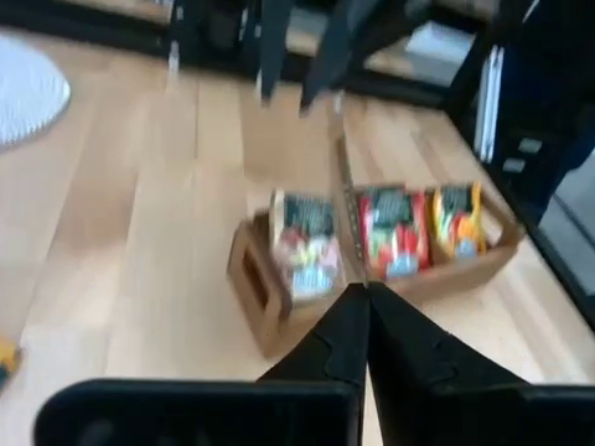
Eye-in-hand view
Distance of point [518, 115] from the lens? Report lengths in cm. 65.2 cm or so.
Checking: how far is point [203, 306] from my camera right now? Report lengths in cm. Its depth is about 29.0 cm.
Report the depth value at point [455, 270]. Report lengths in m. Roughly 0.309 m from the viewpoint.
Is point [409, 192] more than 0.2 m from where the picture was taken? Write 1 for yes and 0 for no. 1
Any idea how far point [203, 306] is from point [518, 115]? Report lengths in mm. That's roughly 619 mm.
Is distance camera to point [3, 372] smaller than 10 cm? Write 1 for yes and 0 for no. 0
